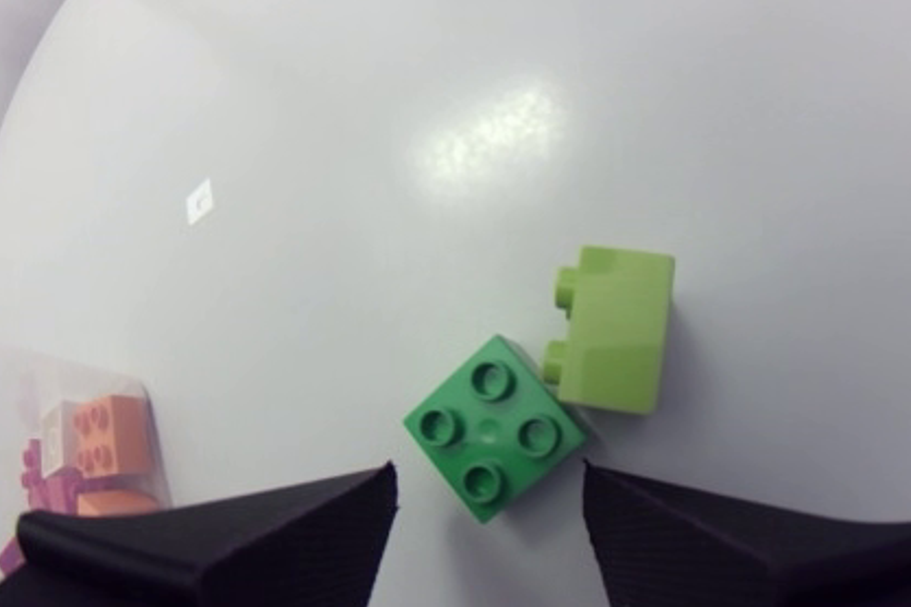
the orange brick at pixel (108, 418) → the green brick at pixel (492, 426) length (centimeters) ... 14.9
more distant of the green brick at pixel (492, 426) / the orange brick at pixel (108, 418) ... orange brick
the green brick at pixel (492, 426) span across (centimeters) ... 2.9
